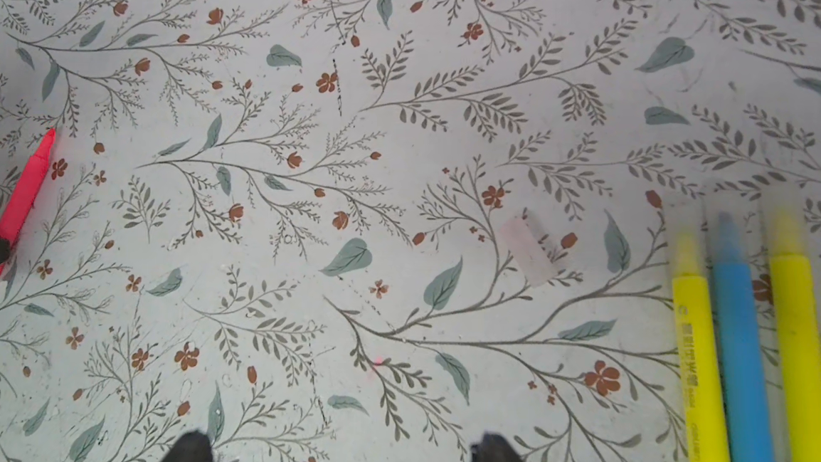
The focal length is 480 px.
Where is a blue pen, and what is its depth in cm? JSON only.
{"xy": [733, 297], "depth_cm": 23.0}
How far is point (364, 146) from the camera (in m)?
0.326
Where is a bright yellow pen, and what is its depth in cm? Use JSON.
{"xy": [705, 416], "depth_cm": 21.8}
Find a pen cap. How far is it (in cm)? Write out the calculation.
Position in the image: (785, 228)
Edges: (780, 184), (788, 254)
Apparent span = √((788 − 780)² + (254 − 184)²) = 70 px
Actual span ≈ 3.4 cm
Depth = focal length × actual span / apparent span = 480 × 3.4 / 70 = 23.3 cm
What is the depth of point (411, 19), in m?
0.349
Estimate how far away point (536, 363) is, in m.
0.255
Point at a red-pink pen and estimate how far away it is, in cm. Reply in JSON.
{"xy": [36, 169], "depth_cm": 39.1}
